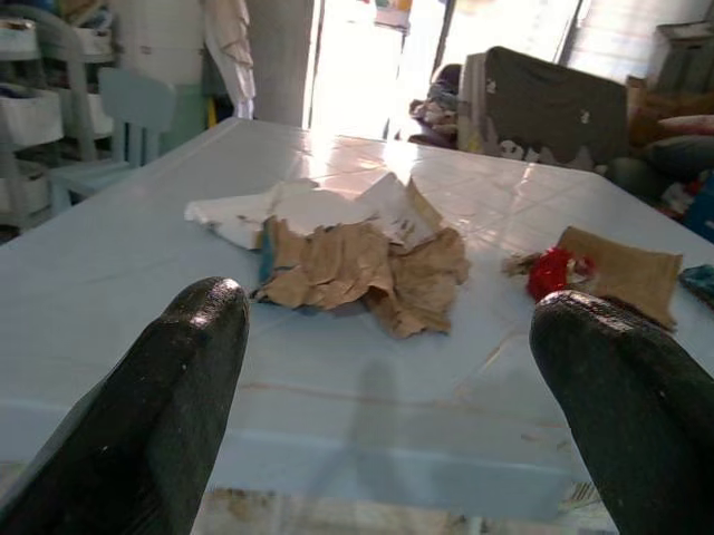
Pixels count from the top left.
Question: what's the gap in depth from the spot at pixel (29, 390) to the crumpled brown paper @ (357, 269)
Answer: about 4.6 in

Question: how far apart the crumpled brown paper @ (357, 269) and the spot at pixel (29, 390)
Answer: about 7.8 in

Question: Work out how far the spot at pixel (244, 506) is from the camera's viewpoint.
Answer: about 36.1 in

